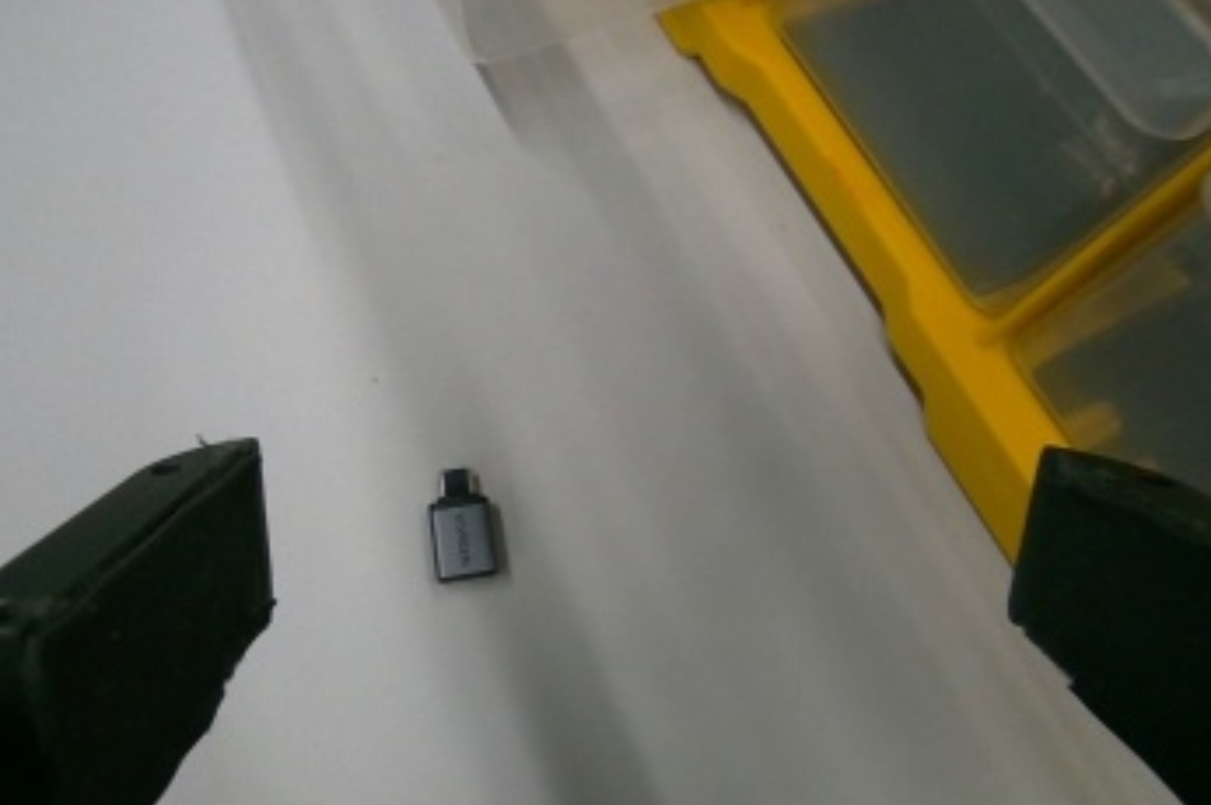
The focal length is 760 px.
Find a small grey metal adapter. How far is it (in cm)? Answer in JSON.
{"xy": [463, 530], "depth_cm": 17.8}
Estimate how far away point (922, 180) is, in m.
0.190
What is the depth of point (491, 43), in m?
0.205
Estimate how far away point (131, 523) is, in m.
0.069
